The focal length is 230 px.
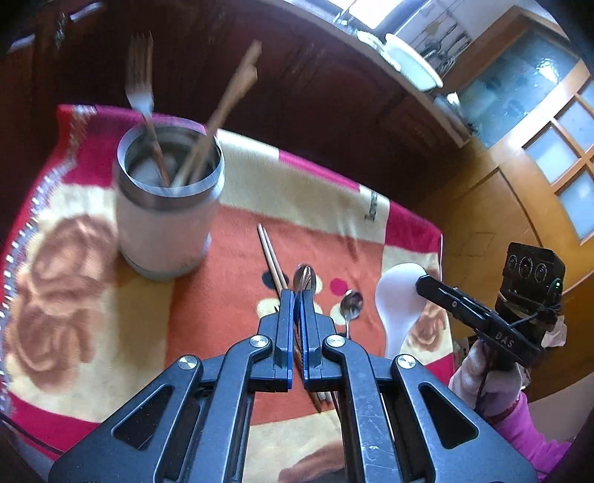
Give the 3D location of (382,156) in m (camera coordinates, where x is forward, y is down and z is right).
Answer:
(1.057, -0.448, 0.455)

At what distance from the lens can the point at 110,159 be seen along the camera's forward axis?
8.30 inches

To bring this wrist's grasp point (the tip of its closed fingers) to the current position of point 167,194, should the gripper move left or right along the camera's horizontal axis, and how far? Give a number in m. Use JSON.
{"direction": "left", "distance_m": 0.078}

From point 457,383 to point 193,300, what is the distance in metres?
0.315

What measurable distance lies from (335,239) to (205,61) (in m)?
0.847

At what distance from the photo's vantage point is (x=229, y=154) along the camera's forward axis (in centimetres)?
28.1

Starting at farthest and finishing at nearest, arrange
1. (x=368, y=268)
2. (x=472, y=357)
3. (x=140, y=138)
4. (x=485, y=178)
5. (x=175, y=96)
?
1. (x=485, y=178)
2. (x=175, y=96)
3. (x=368, y=268)
4. (x=472, y=357)
5. (x=140, y=138)

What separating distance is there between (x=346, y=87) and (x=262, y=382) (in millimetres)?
997

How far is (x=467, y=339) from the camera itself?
0.727 meters

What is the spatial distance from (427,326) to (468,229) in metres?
0.783

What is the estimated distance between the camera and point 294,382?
8.97 inches

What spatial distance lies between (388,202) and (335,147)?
0.724 m

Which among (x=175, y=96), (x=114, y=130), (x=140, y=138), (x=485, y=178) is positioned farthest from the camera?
(x=485, y=178)

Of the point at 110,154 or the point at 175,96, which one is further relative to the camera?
the point at 175,96

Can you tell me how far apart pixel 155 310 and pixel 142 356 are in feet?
0.165

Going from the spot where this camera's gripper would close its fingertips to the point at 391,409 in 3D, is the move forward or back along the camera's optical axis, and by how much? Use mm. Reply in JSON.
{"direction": "back", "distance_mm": 72}

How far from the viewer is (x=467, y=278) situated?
0.834m

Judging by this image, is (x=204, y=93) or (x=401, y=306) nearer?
(x=401, y=306)

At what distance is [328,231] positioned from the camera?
36.3 cm

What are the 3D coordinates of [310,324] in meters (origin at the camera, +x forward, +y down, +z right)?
(0.088, 0.033, 0.007)

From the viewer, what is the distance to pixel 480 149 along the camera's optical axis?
84.2cm

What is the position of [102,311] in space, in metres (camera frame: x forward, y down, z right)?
(0.158, 0.066, -0.187)

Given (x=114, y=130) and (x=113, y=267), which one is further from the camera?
(x=114, y=130)

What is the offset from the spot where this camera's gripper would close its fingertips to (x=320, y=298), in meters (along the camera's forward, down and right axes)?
(0.174, 0.040, 0.036)

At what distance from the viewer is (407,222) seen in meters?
0.457

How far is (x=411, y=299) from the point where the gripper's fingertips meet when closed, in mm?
109

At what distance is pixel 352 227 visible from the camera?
1.260 feet
